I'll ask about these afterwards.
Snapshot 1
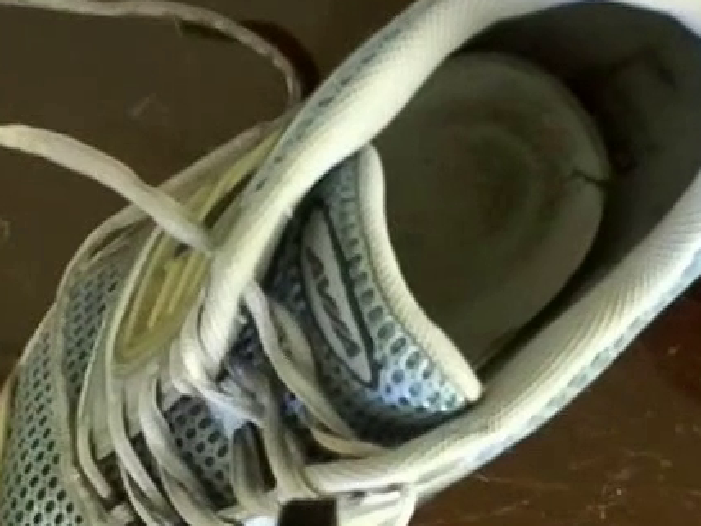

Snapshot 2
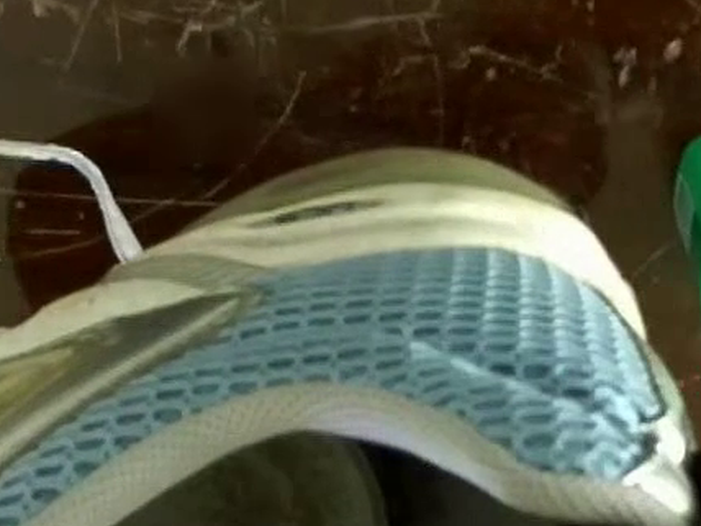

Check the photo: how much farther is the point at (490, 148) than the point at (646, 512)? 17.5 centimetres.
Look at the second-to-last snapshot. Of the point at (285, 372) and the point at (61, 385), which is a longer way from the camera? The point at (61, 385).
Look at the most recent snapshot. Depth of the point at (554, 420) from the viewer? 14.4 centimetres.
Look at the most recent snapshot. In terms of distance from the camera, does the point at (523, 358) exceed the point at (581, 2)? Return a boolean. False
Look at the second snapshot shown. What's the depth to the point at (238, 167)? 32.7 centimetres.
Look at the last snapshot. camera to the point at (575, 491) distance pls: 14.0 centimetres.
